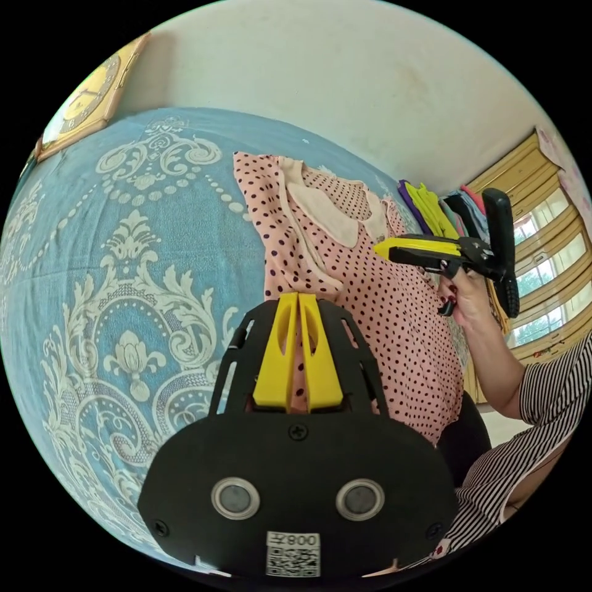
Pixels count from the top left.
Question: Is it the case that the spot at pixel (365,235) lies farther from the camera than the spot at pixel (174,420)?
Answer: Yes

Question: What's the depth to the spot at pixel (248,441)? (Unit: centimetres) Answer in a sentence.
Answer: The spot at pixel (248,441) has a depth from the camera of 4.3 cm.

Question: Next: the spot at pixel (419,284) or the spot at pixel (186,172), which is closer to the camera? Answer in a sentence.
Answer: From the camera's viewpoint, the closer of the spot at pixel (419,284) and the spot at pixel (186,172) is the spot at pixel (186,172).

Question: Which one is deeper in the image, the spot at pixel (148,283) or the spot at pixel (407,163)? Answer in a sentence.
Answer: Of the two, the spot at pixel (407,163) and the spot at pixel (148,283), the farther is the spot at pixel (407,163).

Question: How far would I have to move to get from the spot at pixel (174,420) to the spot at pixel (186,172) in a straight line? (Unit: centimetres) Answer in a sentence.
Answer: The segment joining the spot at pixel (174,420) and the spot at pixel (186,172) has a length of 34.1 cm.

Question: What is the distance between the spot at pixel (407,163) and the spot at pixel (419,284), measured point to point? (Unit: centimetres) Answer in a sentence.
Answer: Measured point to point, the spot at pixel (407,163) and the spot at pixel (419,284) are 92.9 cm apart.

